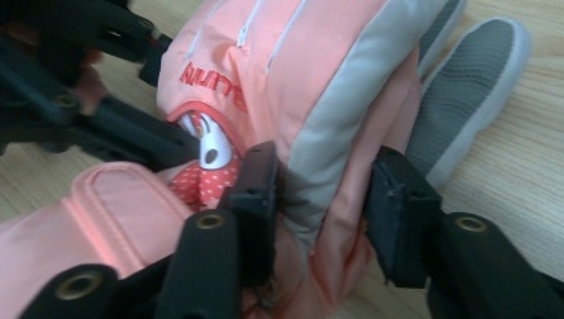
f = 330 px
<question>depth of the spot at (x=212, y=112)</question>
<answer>approx. 4.4 inches</answer>
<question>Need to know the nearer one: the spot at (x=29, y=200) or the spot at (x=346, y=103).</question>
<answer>the spot at (x=346, y=103)</answer>
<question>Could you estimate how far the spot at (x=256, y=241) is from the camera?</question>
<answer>approx. 2.8 inches</answer>
